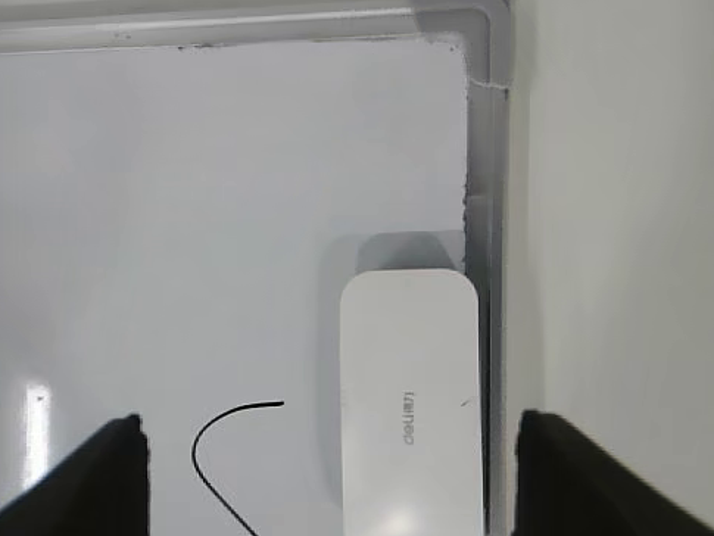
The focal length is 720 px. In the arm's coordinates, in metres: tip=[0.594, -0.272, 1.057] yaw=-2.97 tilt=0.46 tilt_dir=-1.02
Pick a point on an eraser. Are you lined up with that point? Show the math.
Eraser: at (411, 418)
Where the gripper would land: (402, 362)
Offset right in the picture ≈ 0.005 m
Offset up in the picture ≈ -0.026 m
Picture right, in the arm's axes = (cos(yaw), sin(yaw)) = (cos(-2.97), sin(-2.97)) = (-0.985, -0.171)
Picture up, in the arm's axes = (-sin(yaw), cos(yaw)) = (0.171, -0.985)
Move = offset right * picture right + offset up * picture up = 0.005 * (-0.985, -0.171) + (-0.026) * (0.171, -0.985) = (-0.009, 0.025) m
New position = tip + move = (0.594, -0.272) + (-0.009, 0.025) = (0.585, -0.247) m
Length of the move = sqrt((-0.009)^2 + 0.025^2) = 0.027 m
Lined up (within 0.02 m)? 0.027 >= 0.02, so no
